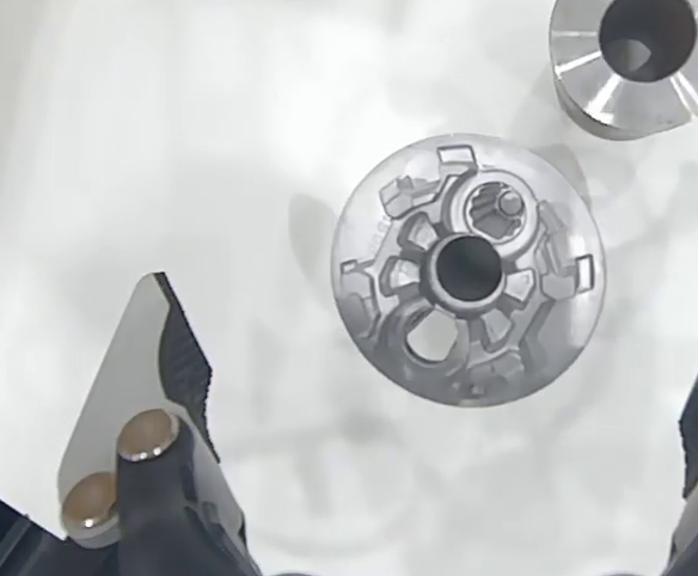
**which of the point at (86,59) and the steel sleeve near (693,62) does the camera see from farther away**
My answer is the point at (86,59).

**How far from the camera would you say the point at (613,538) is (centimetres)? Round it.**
It's about 17 centimetres away.

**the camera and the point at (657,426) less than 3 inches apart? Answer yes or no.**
No

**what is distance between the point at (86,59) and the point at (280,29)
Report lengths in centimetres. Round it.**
Around 7 centimetres, point to point.

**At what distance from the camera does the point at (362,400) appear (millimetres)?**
192 millimetres, roughly.

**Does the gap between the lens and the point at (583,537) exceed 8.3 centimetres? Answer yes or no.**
Yes

